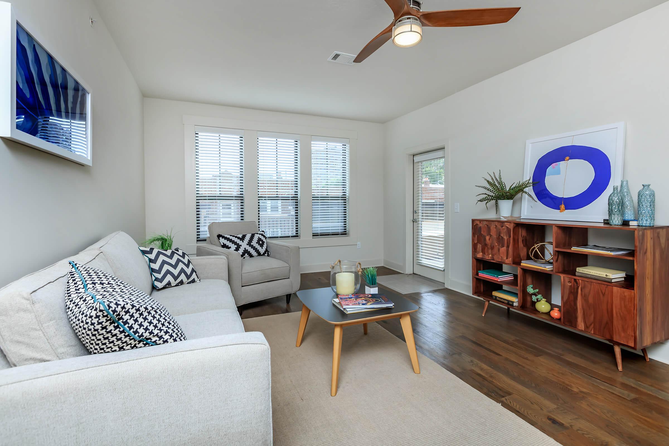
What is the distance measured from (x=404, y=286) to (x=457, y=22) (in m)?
3.16

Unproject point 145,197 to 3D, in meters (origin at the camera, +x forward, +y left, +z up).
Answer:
(4.34, 2.50, 0.33)

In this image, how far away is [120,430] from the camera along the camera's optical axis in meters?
0.93

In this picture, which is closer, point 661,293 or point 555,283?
point 661,293

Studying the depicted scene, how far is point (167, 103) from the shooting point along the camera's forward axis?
442cm

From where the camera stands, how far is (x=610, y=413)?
173 centimetres

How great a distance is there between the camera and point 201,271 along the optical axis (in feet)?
9.51

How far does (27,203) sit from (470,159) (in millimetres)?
3990

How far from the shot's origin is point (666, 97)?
2312 millimetres

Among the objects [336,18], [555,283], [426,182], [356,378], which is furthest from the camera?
[426,182]

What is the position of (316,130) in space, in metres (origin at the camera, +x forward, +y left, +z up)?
(5.25, 0.29, 1.48)

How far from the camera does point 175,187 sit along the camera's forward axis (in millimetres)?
4488

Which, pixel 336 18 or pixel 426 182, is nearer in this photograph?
pixel 336 18

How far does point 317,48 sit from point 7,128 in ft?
7.83

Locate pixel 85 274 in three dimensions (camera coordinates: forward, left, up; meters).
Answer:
(1.30, 0.99, -0.21)

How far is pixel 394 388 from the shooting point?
1.97 meters

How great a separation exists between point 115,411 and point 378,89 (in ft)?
12.9

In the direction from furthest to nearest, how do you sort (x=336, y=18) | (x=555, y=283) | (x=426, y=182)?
1. (x=426, y=182)
2. (x=555, y=283)
3. (x=336, y=18)

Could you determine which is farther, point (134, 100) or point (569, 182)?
point (134, 100)

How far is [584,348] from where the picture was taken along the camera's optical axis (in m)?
2.52

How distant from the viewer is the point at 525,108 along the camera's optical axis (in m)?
3.30

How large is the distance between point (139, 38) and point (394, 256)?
4.38m

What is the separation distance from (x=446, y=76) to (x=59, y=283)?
376cm
